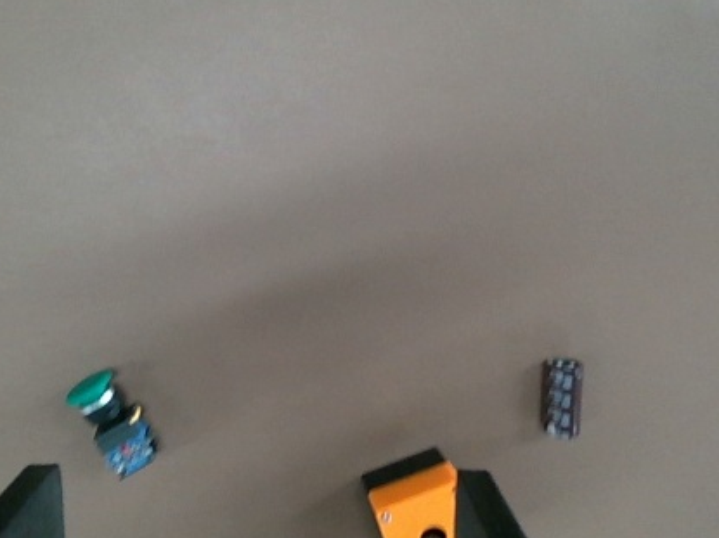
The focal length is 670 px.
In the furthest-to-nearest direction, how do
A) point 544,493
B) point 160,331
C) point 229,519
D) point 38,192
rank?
point 544,493, point 229,519, point 160,331, point 38,192

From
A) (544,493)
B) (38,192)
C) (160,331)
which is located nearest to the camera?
(38,192)

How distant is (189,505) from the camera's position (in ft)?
1.828

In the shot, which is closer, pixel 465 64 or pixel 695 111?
pixel 465 64

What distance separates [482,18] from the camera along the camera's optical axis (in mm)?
532

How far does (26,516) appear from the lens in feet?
0.420

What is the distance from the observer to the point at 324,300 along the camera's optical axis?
54.8cm

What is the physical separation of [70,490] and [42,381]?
0.095 metres

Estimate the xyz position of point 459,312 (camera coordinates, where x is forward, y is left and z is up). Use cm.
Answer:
(57.1, -8.3, -3.6)

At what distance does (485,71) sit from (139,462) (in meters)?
0.413

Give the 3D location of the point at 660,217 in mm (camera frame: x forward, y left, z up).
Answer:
(590, -256, 45)

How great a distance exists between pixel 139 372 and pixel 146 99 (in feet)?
0.709

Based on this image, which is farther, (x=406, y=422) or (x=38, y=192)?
(x=406, y=422)

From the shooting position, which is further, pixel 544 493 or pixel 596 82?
pixel 544 493

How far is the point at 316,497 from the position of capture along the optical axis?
577 mm

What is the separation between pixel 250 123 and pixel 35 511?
16.24 inches

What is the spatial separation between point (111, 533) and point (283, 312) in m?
0.235

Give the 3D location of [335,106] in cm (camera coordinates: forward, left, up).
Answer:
(52.2, 2.0, 12.8)

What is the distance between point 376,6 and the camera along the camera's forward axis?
20.25 inches

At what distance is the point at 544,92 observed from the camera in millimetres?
552

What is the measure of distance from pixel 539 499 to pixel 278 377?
0.862ft

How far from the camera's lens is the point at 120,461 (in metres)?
0.510

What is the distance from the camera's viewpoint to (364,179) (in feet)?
1.760
